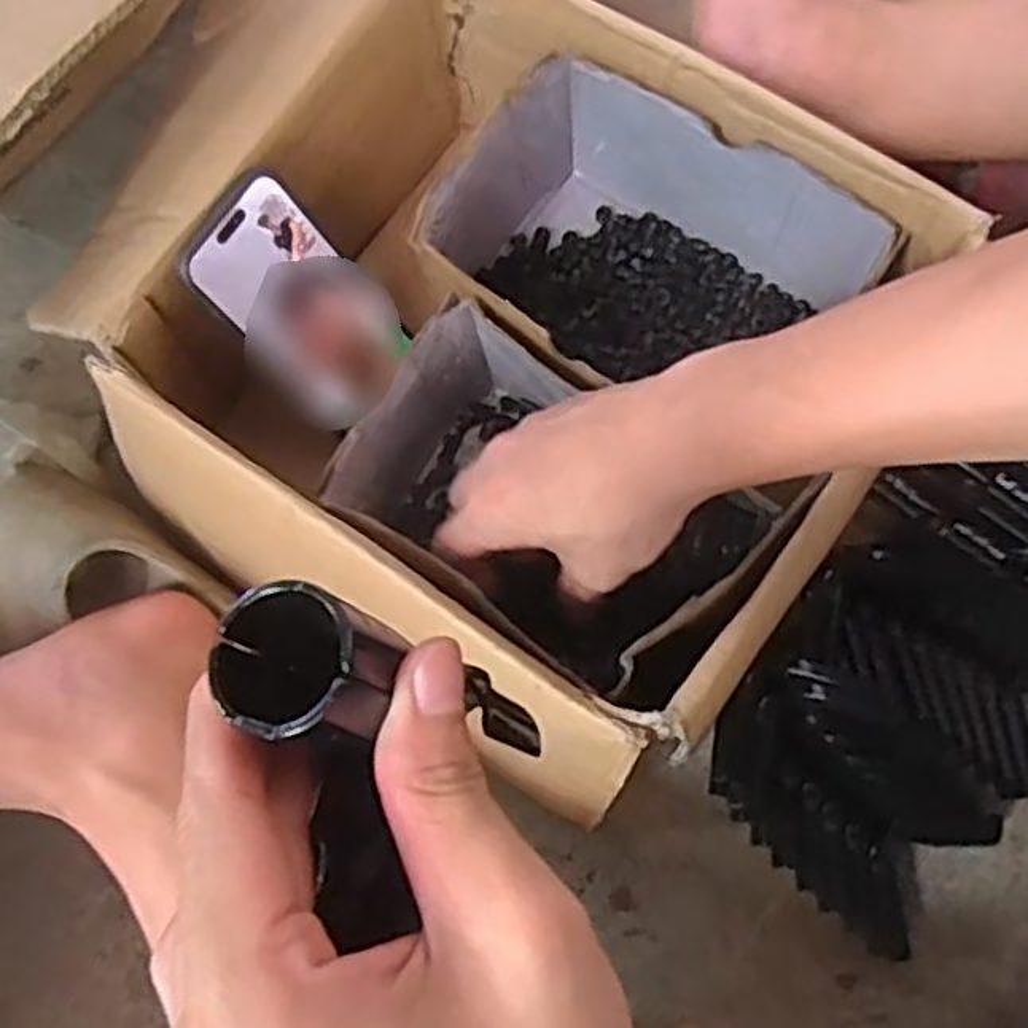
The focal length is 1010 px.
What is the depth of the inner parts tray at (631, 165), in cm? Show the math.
Edges: (499, 102), (876, 283)
Physical span across the view: about 22.4 cm
Span in the image = sqrt((876 - 499)^2 + (283 - 102)^2) = 418 px
Distance = focal length * physical span / span in the image = 1010 * 22.4 / 418 = 54.1 cm
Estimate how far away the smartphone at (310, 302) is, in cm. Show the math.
Edges: (208, 216), (384, 393)
Physical span across the view: about 12.9 cm
Span in the image = sqrt((384 - 208)^2 + (393 - 216)^2) = 250 px
Distance = focal length * physical span / span in the image = 1010 * 12.9 / 250 = 52.1 cm
